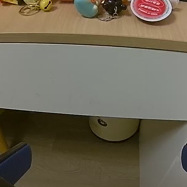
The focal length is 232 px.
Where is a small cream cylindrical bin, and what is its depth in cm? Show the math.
Position in the image: (114, 128)
Opposite edges: (90, 128), (136, 131)
Size in the image = √((136 - 90)² + (131 - 128)²) = 46 px
Real size ≈ 21.2 cm
Depth = focal length × real size / size in the image = 232 × 21.2 / 46 = 106.9 cm
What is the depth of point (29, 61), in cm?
32.1
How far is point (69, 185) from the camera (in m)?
0.92
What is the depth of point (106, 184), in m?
0.93
